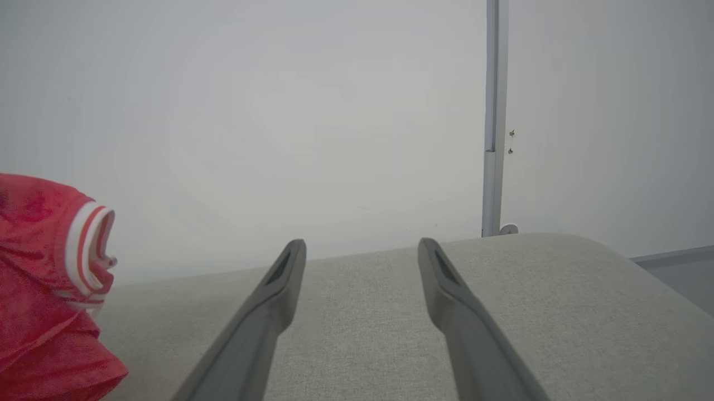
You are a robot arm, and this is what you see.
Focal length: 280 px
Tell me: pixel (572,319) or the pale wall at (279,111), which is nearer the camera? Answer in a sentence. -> Looking at pixel (572,319) and the pale wall at (279,111), what sits nearer the lens is pixel (572,319).
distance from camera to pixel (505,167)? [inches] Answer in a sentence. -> Pixel (505,167) sits 24.3in from the camera.
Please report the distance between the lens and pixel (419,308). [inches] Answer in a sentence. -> Pixel (419,308) lies at roughly 12.6in from the camera.
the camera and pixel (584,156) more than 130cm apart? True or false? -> False
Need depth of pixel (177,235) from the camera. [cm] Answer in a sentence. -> Pixel (177,235) appears at a camera distance of 59.2cm.
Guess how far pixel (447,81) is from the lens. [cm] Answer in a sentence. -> The range from the camera to pixel (447,81) is 49.2cm.
